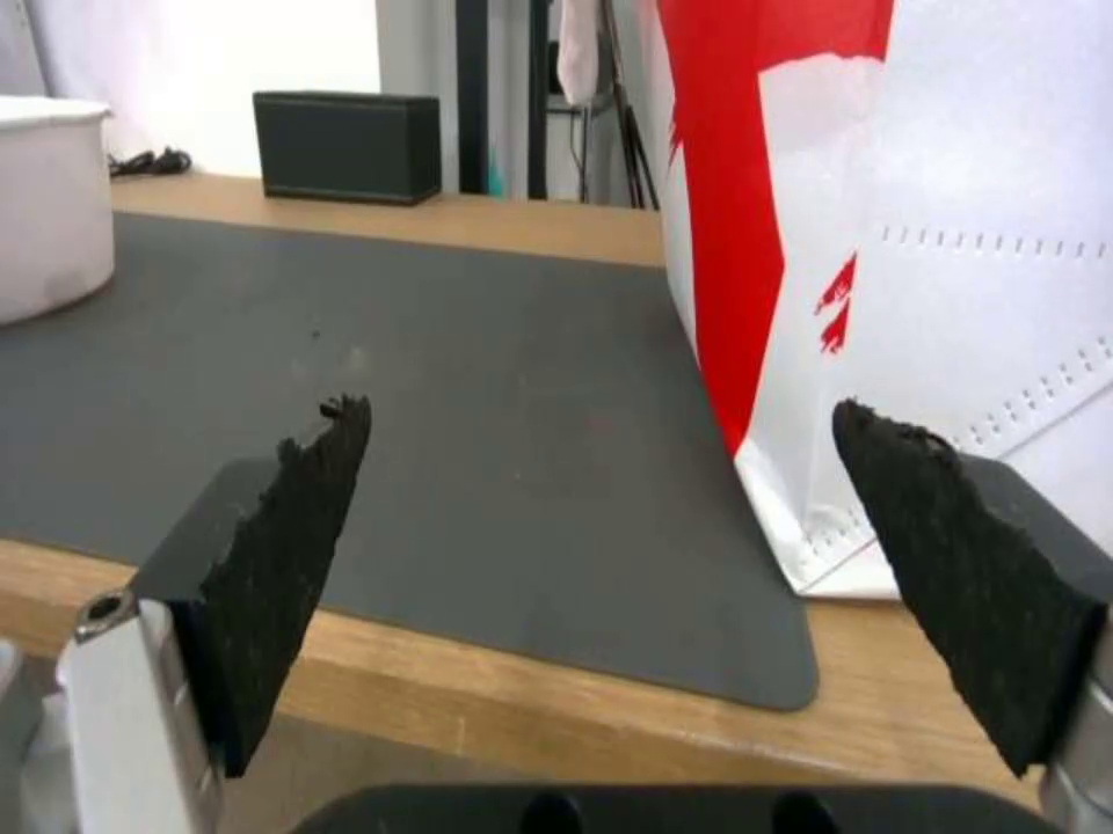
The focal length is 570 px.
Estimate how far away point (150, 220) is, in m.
0.608
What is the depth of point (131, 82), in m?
0.857
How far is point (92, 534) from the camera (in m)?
0.230
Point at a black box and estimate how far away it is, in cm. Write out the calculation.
Location: (331, 146)
Edge pixels: (259, 143), (439, 151)
Size in the image = sqrt((439 - 259)^2 + (151 - 143)^2) = 180 px
True size: about 22.7 cm
Depth = focal length * true size / size in the image = 570 * 22.7 / 180 = 71.9 cm
